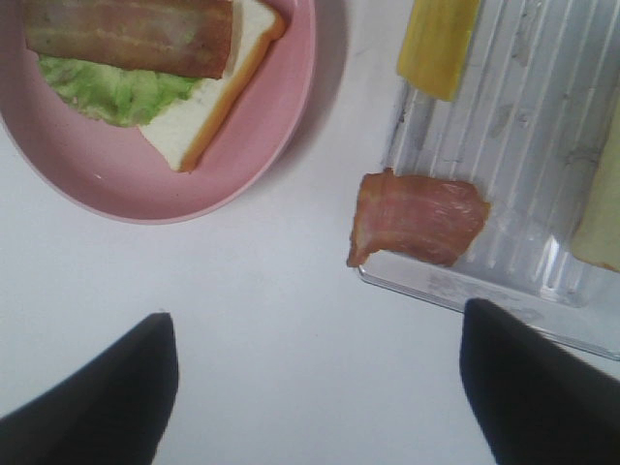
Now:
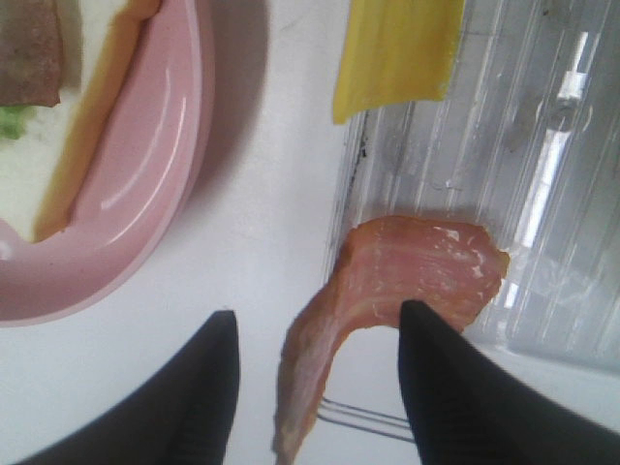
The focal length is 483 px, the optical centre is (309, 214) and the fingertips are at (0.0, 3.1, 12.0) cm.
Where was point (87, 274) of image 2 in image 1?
[202, 200]
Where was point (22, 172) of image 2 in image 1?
[183, 122]
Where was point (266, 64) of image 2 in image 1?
[342, 75]
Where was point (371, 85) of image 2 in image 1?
[413, 72]
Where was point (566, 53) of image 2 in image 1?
[526, 81]
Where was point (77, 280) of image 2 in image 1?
[194, 203]
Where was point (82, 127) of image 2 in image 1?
[226, 98]
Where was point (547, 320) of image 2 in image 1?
[513, 255]
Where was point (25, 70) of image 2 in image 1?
[206, 56]
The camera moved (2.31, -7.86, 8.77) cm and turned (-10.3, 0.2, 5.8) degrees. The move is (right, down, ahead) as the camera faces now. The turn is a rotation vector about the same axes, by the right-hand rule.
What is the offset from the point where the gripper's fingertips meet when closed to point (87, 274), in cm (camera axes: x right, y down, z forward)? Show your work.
In image 1: (202, 200)
Lens distortion: small
Corrected for the turn = (202, 200) rotated by (10.3, -0.2, -5.8) degrees = (193, 123)
Shift in y = 123 − 274 = -151 px
Pixels from centre = 123 − 214 = -91 px
Depth = (focal length × move down − pixels from centre × move ahead) / shift = (483 × (-7.86) − (-91) × 8.77) / (-151) = (-3796.38 − (-798.07)) / (-151) = -2998.31 / (-151) = 19.9 cm
Right of the camera = (x − centre x) × depth / focal length = (87 − 309) × 19.9 / 483 = -9.1 cm
Down from the camera = (y − centre y) × depth / focal length = (274 − 214) × 19.9 / 483 = 2.5 cm
Offset = (right, down, depth) − fingertips = (-9.1, 2.5, 19.9) − (0.0, 3.1, 12.0) = (-9.1, -0.6, 7.9) cm
Is that point where the fingertips would close? no
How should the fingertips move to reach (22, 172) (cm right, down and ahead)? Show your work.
In image 1: (183, 122)
Lens distortion: small
Corrected for the turn = (183, 122) rotated by (10.3, -0.2, -5.8) degrees = (161, 42)
Shift in x = 161 − 22 = 139 px
Pixels from centre = 161 − 309 = -148 px
Depth = (focal length × move right − pixels from centre × move ahead) / shift = (483 × 2.31 − (-148) × 8.77) / 139 = (1115.73 − (-1297.96)) / 139 = 2413.69 / 139 = 17.4 cm
Right of the camera = (x − centre x) × depth / focal length = (22 − 309) × 17.4 / 483 = -10.3 cm
Down from the camera = (y − centre y) × depth / focal length = (172 − 214) × 17.4 / 483 = -1.5 cm
Offset = (right, down, depth) − fingertips = (-10.3, -1.5, 17.4) − (0.0, 3.1, 12.0) = (-10.3, -4.6, 5.4) cm
Is that point where the fingertips would close? no
